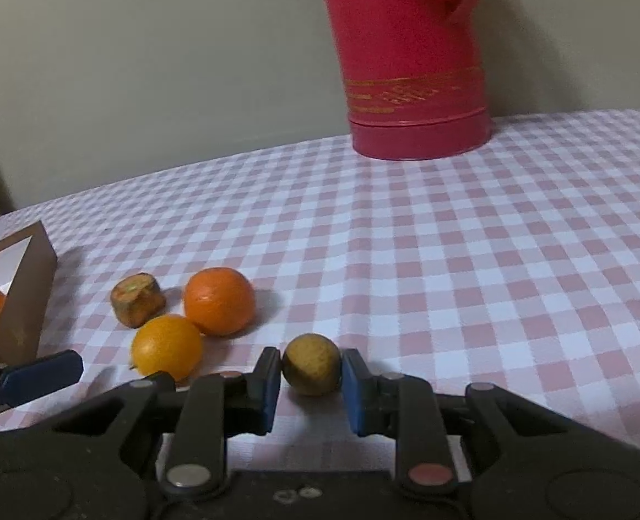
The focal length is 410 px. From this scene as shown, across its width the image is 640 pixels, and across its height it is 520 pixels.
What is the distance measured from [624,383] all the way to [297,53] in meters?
0.48

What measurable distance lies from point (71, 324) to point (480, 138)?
387 millimetres

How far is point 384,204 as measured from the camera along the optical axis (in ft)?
1.00

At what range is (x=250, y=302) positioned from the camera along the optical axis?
0.681 ft

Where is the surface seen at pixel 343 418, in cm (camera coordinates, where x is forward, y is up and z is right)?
(15.4, -6.2, 0.9)

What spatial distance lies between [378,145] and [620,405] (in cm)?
31.4

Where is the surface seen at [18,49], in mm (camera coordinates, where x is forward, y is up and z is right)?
(477, 351, -498)

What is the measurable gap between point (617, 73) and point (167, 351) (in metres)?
0.59

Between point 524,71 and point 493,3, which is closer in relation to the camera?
point 493,3

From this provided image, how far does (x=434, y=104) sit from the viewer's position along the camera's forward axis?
0.34 metres

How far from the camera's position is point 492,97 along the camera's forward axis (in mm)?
451

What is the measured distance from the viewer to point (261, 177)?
0.41 meters

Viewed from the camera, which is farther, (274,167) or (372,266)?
(274,167)

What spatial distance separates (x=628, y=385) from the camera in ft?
0.42

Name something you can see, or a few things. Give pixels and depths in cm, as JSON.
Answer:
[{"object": "yellow-orange fruit", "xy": [167, 346], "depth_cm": 17.8}, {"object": "orange mandarin", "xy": [220, 301], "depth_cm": 19.8}, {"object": "tall red thermos", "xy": [404, 25], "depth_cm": 30.5}, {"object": "small yellow-brown fruit", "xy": [310, 362], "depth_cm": 13.9}]

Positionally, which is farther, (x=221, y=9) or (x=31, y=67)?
(x=31, y=67)

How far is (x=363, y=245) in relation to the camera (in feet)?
0.86

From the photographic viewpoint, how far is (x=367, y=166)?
37.8 cm
